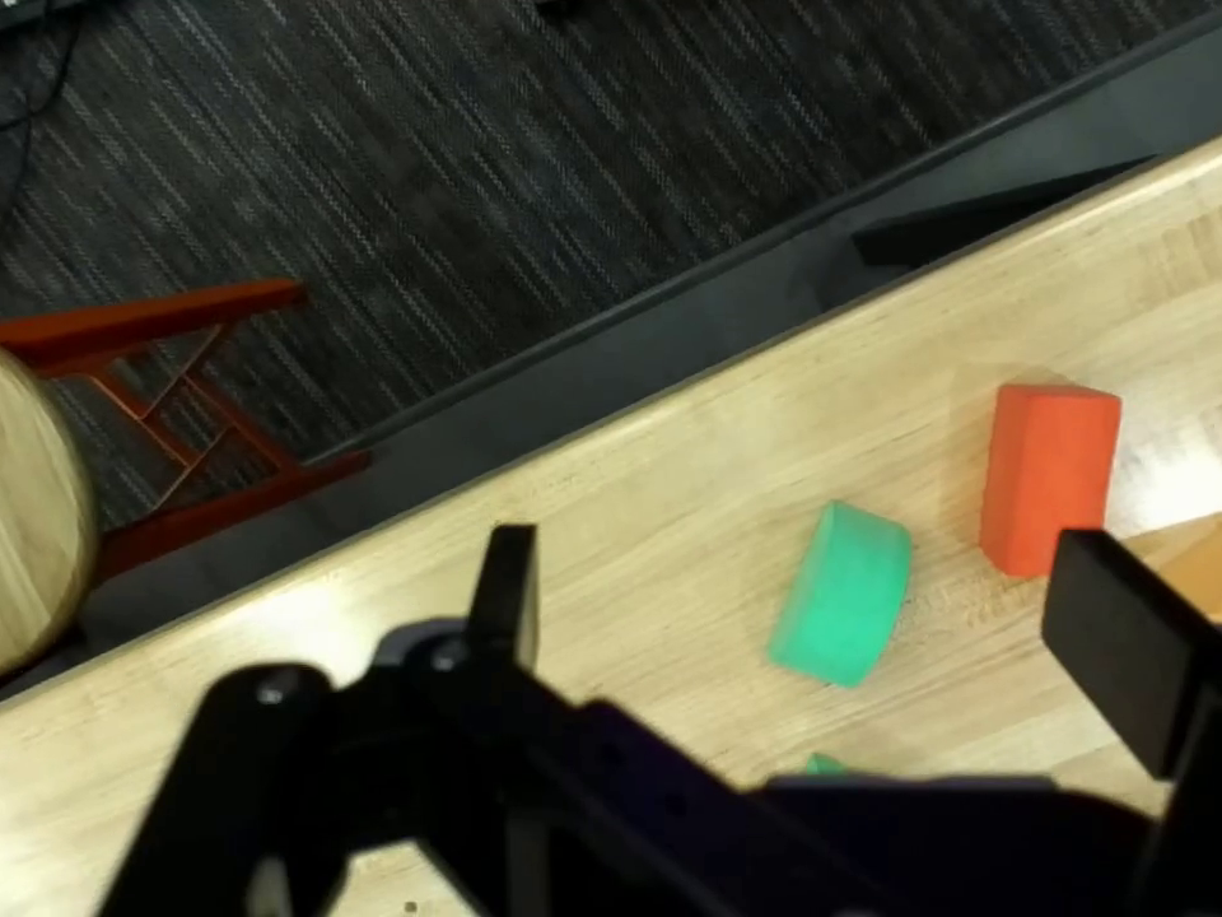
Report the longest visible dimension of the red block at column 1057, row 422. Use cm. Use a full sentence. Taking its longest dimension, the red block at column 1057, row 422 measures about 7.7 cm.
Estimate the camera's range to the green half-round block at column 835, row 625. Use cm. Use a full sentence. The estimated depth of the green half-round block at column 835, row 625 from the camera is 39.1 cm.
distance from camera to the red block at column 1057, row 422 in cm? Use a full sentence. From the viewpoint of this photo, the red block at column 1057, row 422 is 37.1 cm away.
